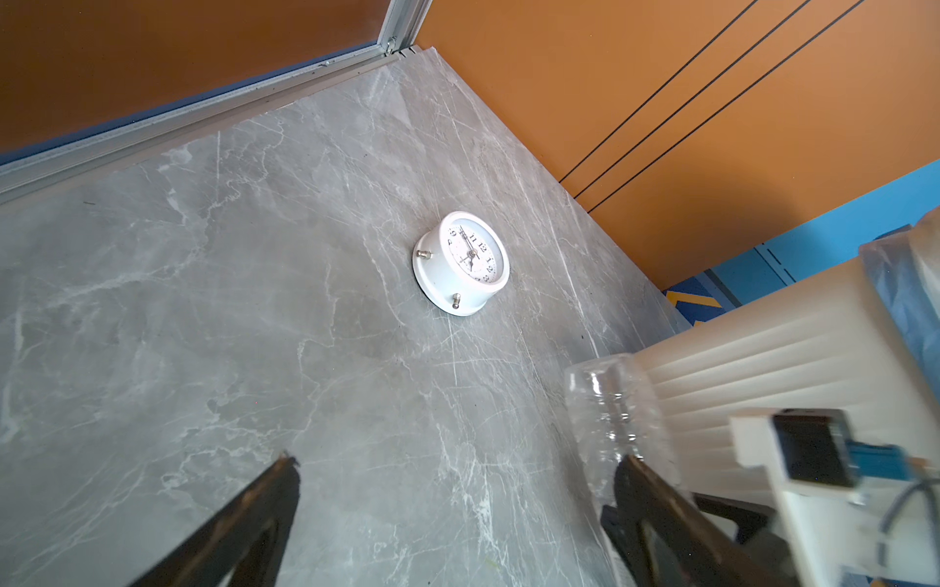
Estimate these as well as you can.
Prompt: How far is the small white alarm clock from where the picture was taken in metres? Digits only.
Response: 0.295

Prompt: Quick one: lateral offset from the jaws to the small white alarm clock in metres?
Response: right: 0.003

